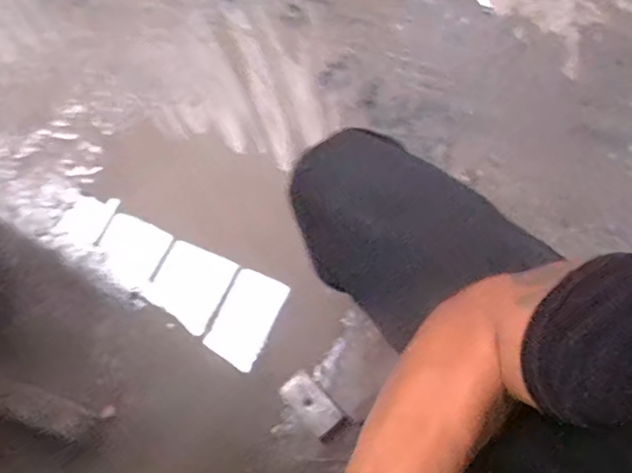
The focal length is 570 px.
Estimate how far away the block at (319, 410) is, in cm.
83.3
